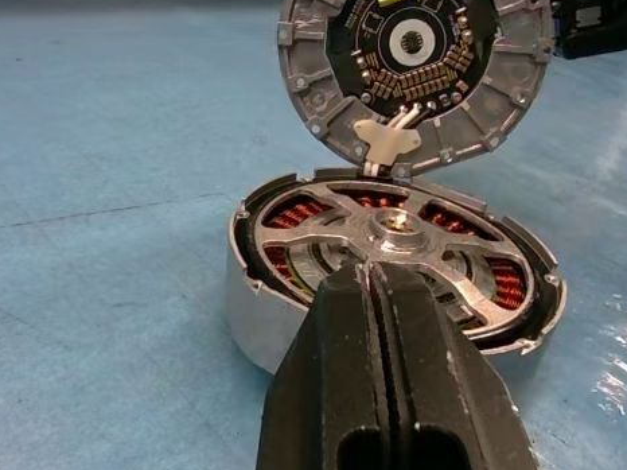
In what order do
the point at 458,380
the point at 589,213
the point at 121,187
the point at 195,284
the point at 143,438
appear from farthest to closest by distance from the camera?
the point at 589,213 > the point at 121,187 > the point at 195,284 > the point at 143,438 > the point at 458,380

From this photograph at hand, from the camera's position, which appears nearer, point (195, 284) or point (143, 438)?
point (143, 438)

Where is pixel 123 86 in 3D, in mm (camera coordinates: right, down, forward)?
(-115, -90, 317)

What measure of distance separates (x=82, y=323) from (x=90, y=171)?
0.312ft

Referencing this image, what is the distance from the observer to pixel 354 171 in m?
0.184

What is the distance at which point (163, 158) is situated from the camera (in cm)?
24.3

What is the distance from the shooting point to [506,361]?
0.117 metres

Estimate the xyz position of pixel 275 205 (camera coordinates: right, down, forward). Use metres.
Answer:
(-0.011, -0.009, 0.156)

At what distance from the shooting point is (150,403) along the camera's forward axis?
0.132 meters

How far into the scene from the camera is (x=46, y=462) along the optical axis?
116mm

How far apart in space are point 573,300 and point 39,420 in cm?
17.3

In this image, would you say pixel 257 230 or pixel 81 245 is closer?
pixel 257 230

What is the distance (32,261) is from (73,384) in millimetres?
54

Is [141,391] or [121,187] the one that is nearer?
[141,391]

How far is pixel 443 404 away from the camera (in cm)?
6.5

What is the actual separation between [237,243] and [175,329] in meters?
0.034

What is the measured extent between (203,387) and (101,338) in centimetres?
3.3

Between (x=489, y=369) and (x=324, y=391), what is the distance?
2.3cm

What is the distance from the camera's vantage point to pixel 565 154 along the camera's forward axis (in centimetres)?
31.4

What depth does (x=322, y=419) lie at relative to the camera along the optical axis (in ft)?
0.209

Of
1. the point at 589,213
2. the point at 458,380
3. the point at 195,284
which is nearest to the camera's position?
the point at 458,380

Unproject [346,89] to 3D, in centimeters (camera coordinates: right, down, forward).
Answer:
(1.2, -5.1, 18.5)

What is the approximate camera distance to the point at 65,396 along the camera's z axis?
0.426 feet
